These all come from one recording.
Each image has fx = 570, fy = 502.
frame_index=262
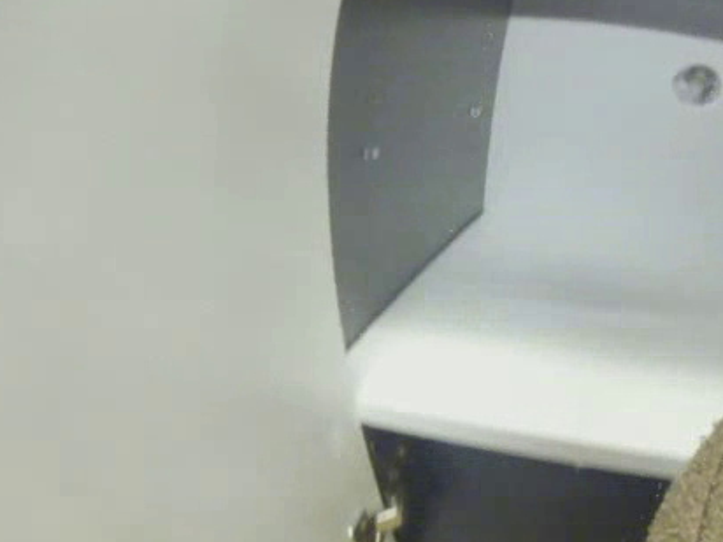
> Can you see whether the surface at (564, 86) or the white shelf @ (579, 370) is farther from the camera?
The surface at (564, 86).
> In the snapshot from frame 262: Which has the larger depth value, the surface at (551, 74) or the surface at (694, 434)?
The surface at (551, 74).
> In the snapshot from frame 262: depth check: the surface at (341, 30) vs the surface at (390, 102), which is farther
The surface at (390, 102).
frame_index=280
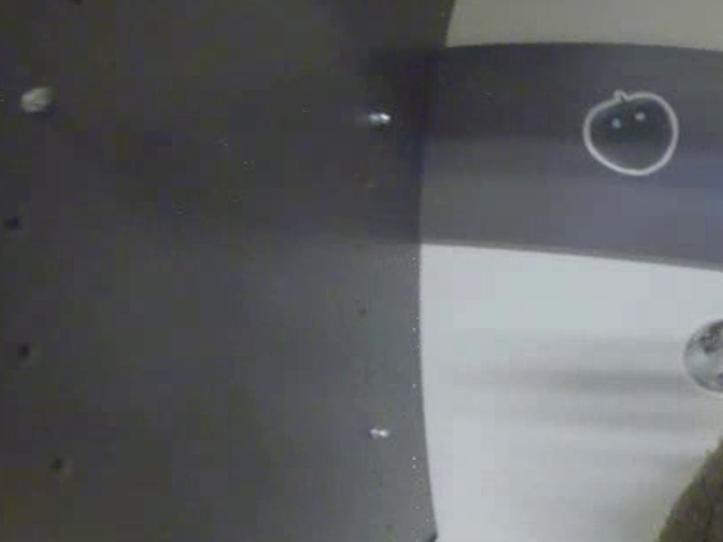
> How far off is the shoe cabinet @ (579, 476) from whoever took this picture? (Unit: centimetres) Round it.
Approximately 26 cm.
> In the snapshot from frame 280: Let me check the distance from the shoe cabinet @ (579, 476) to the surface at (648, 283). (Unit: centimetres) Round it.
Approximately 13 cm.
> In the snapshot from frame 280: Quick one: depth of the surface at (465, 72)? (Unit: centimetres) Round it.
Approximately 26 cm.
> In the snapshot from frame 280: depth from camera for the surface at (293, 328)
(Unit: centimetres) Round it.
Approximately 22 cm.
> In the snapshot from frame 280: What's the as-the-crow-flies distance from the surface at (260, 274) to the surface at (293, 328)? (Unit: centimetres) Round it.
Approximately 3 cm.
